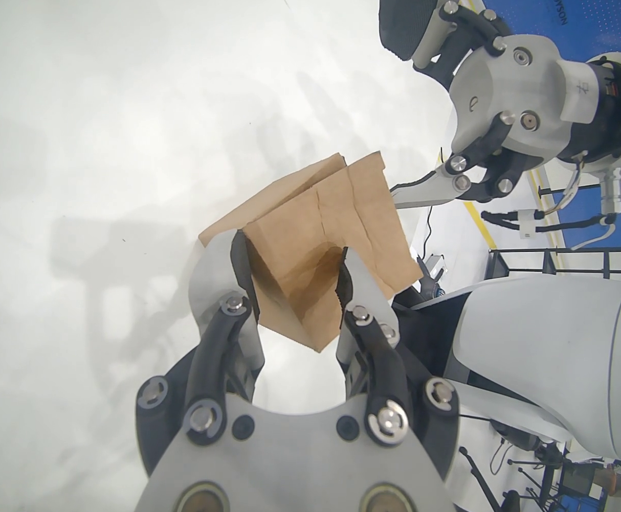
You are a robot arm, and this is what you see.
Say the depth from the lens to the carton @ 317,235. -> Estimated at 0.13 m.
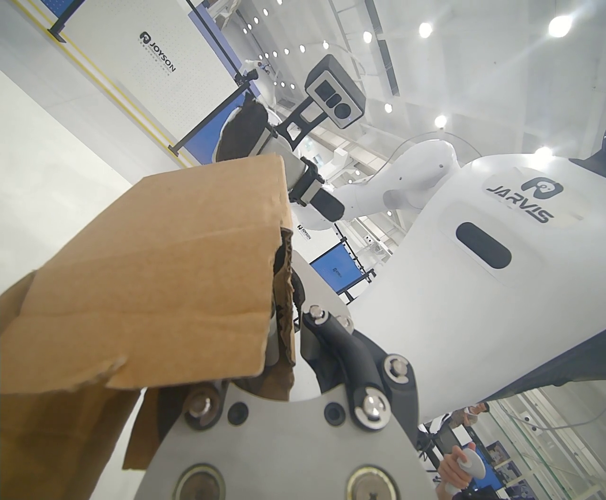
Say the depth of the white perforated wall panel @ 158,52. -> Estimated at 1.97 m.
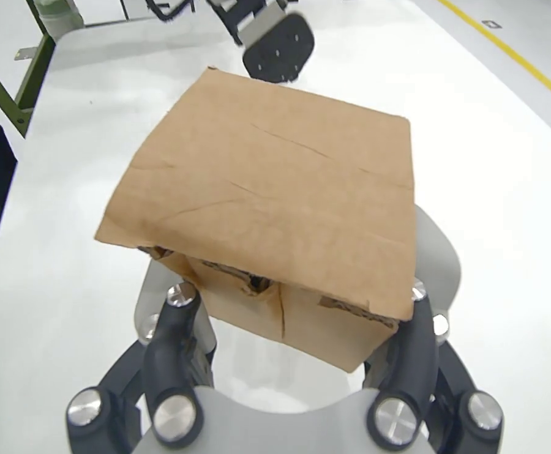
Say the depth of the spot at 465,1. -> Estimated at 2.14 m.
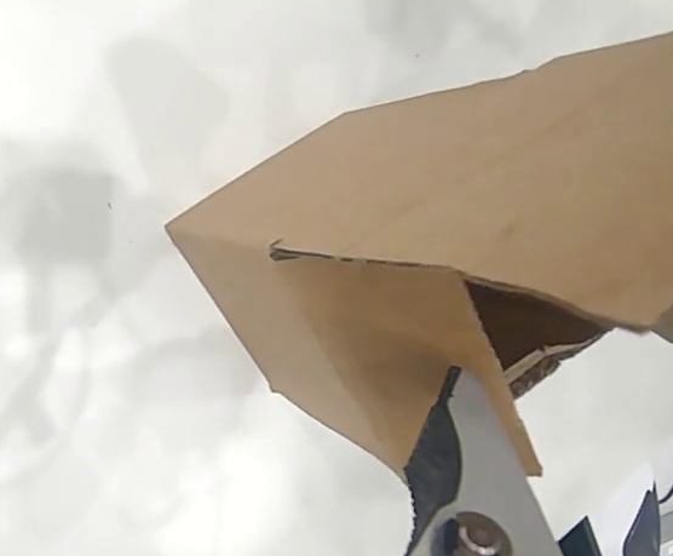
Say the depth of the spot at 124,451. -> Estimated at 0.20 m.
